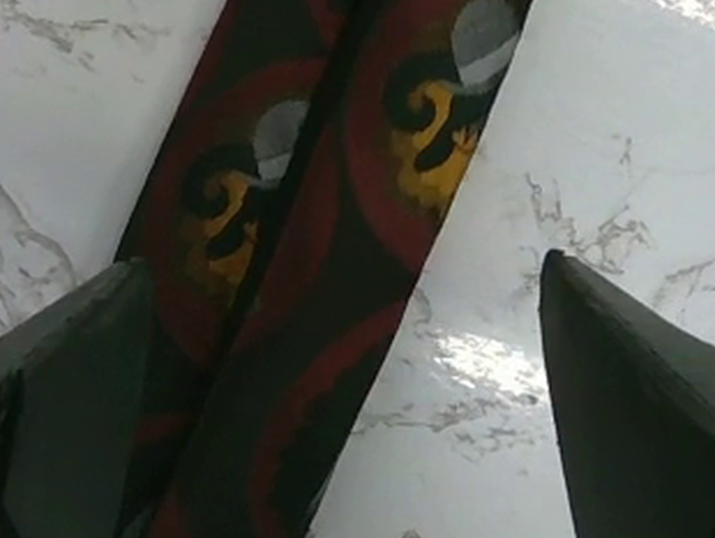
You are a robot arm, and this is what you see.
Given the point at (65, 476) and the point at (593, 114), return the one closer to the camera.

point at (65, 476)

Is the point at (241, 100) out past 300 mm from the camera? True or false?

False.

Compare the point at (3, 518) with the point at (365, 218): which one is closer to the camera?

point at (3, 518)

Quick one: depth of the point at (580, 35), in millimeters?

191

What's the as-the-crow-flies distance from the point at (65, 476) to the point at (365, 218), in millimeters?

91

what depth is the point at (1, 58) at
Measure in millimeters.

187

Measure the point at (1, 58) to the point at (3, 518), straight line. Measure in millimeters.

125

